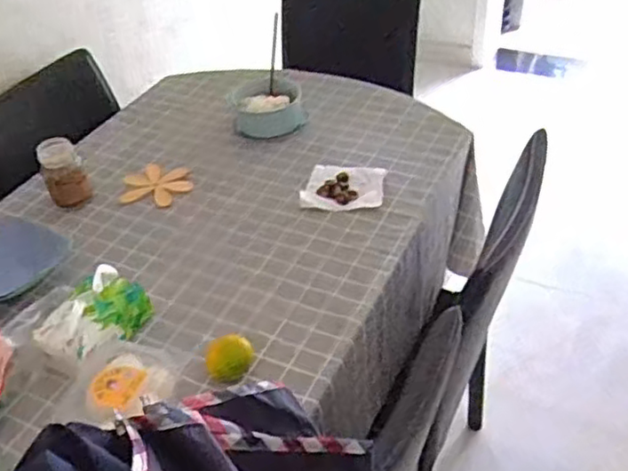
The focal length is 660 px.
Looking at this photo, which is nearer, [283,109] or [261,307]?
[261,307]

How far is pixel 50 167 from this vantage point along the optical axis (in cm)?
130.5

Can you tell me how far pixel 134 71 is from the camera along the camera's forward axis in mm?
1778

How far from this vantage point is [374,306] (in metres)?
1.07

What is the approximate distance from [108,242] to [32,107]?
408 millimetres

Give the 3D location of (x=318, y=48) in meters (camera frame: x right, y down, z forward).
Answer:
(0.013, -0.555, 1.961)

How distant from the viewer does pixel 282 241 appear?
1.22m

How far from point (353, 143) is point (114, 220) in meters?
0.54

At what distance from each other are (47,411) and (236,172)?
0.66m

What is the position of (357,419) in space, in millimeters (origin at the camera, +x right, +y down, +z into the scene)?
(70, 295, 1062)

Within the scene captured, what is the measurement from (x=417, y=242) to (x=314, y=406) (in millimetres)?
433

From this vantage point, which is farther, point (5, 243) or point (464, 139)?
point (464, 139)

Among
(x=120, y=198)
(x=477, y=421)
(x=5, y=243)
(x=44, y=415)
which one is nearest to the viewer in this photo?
(x=44, y=415)

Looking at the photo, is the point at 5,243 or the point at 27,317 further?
the point at 5,243

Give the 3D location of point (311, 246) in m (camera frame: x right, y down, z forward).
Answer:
(-0.005, 0.020, 1.188)

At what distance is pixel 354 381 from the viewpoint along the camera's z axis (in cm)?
105.1

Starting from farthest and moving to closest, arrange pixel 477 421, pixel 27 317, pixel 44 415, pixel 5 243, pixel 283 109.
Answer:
pixel 477 421
pixel 283 109
pixel 5 243
pixel 27 317
pixel 44 415

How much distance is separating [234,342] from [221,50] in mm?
1214

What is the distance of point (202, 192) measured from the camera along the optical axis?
1.37 metres

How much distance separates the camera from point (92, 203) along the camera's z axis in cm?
135.1

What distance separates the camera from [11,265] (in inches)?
45.95

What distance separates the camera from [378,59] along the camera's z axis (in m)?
1.89

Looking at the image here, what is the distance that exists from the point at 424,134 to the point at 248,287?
0.61m
